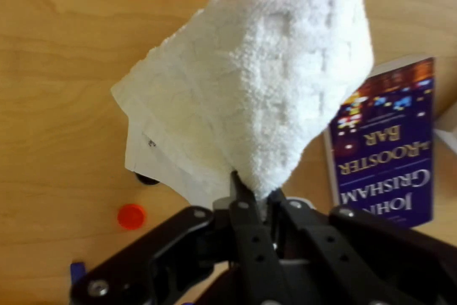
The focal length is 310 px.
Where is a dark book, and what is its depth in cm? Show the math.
Position in the image: (386, 148)
Endpoints: (326, 141), (433, 142)
Span in the image = √((433 − 326)² + (142 − 141)²) = 107 px
Real span ≈ 12.3 cm
Depth = focal length × real span / span in the image = 310 × 12.3 / 107 = 35.6 cm
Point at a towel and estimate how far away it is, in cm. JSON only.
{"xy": [263, 85], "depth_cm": 13.5}
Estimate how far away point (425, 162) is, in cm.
35.9
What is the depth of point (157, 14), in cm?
28.9
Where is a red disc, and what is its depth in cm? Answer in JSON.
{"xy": [131, 216], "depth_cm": 36.7}
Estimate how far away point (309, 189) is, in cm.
37.6
